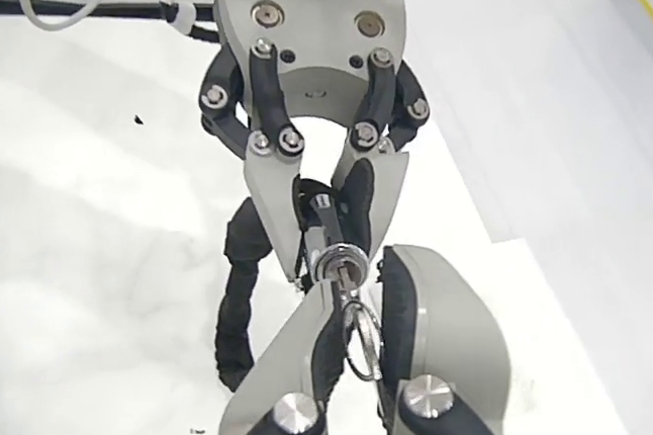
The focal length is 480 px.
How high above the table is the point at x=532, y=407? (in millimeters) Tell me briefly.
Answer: Measured up from the table, the point at x=532, y=407 is at 28 mm.
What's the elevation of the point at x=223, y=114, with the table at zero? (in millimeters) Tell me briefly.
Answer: The point at x=223, y=114 is 298 mm above the table.
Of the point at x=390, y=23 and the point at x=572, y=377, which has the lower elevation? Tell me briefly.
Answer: The one that's lower is the point at x=572, y=377.
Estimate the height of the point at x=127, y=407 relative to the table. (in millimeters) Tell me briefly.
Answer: Measured up from the table, the point at x=127, y=407 is at 0 mm.
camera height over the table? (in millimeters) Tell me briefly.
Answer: The lens's height over the table is 446 mm.
